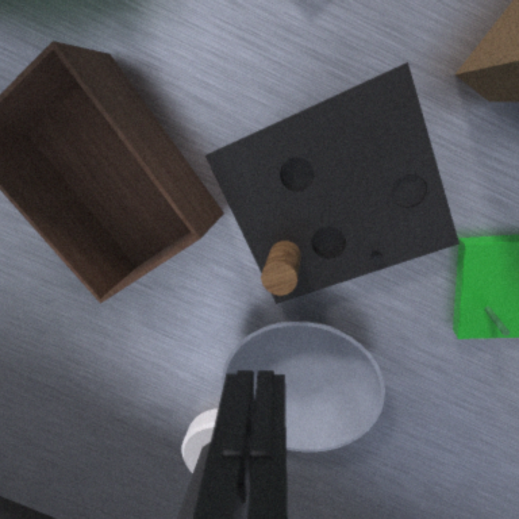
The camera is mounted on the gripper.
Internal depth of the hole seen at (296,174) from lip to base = 1.0 centimetres
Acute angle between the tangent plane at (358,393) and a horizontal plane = 44°
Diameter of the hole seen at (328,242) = 2.4 centimetres
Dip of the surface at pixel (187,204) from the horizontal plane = 90°
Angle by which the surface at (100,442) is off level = 0°
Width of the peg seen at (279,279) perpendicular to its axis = 2.3 centimetres
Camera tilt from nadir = 24°
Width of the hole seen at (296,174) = 2.3 centimetres
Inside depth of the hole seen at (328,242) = 1.0 centimetres
